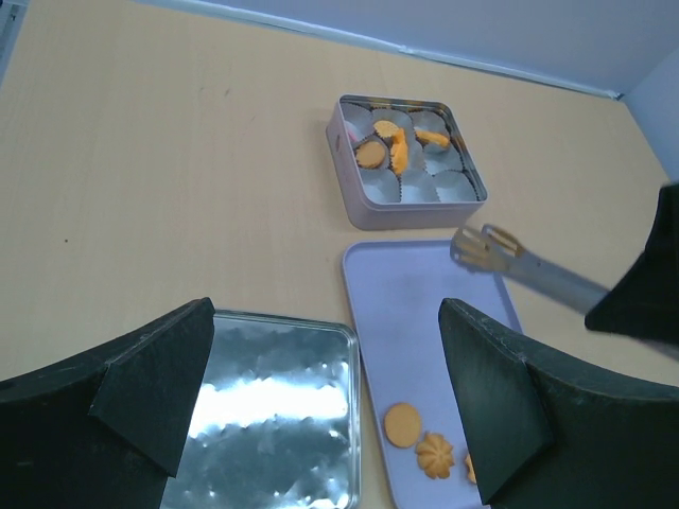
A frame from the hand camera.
[request] How long is a straight line from the fingertips to the lavender tray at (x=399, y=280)?
[reply] About 37 cm.
